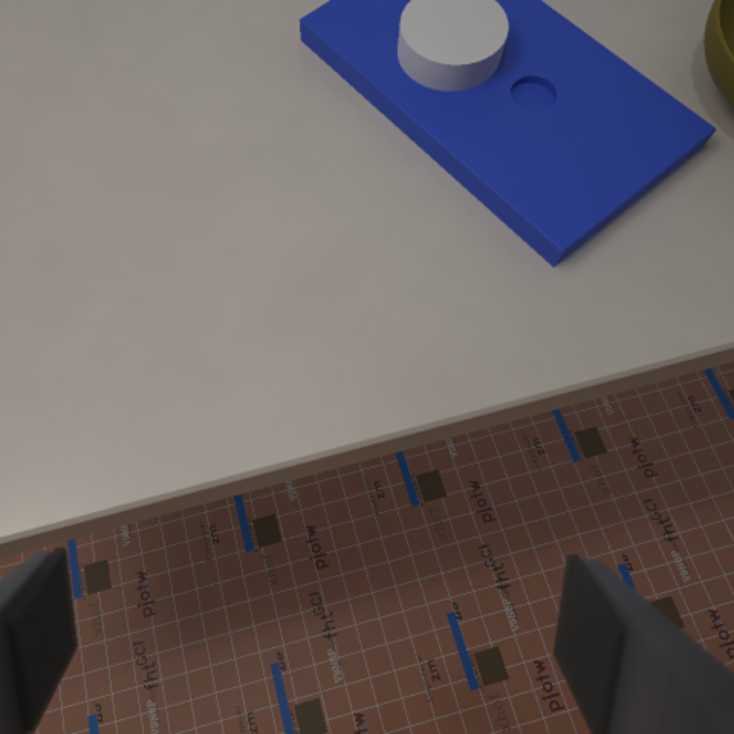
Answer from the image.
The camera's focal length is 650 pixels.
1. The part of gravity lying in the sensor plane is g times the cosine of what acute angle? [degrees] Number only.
68
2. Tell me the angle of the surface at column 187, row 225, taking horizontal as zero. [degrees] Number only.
0
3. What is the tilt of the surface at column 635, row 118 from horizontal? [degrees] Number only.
0
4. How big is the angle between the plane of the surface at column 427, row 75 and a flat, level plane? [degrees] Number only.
90
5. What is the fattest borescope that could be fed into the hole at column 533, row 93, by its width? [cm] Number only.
2
